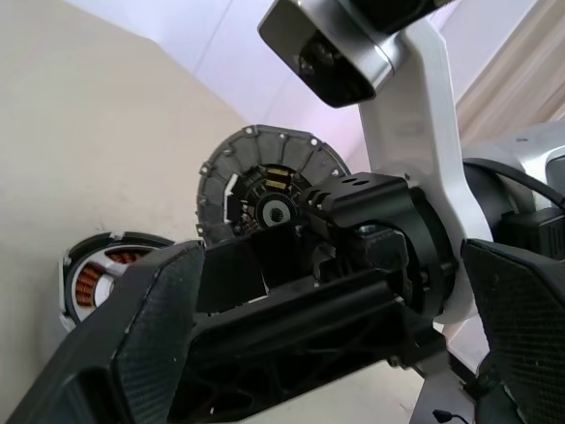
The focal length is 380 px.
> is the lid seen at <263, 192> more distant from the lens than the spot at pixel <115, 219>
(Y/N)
N
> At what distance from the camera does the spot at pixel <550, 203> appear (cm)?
The camera is 12.5 cm from the spot at pixel <550, 203>.
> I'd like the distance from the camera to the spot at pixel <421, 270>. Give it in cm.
11.1 cm, roughly.
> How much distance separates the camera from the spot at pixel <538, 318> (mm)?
69 mm or so.
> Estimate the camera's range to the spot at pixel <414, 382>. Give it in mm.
299 mm from the camera.
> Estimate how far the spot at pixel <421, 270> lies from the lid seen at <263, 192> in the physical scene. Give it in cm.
Best guess: 7.2 cm.
